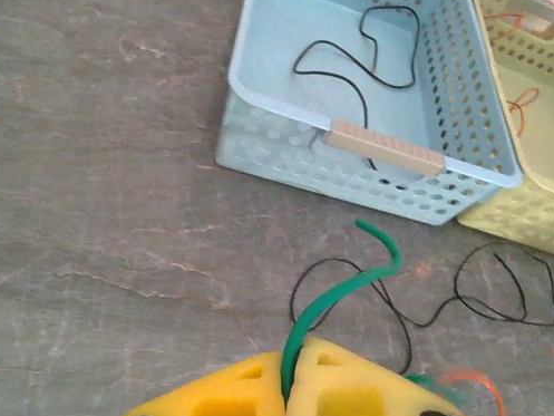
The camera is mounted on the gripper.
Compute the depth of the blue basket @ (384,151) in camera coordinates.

About 0.265m.

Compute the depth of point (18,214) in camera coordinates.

About 0.258m.

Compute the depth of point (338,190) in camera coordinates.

About 0.326m.

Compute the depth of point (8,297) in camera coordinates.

About 0.234m.

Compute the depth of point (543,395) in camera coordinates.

About 0.311m.

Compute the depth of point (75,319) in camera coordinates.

About 0.239m.

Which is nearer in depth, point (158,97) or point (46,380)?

Should be point (46,380).

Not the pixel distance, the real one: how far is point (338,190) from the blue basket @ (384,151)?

The distance is about 0.068m.

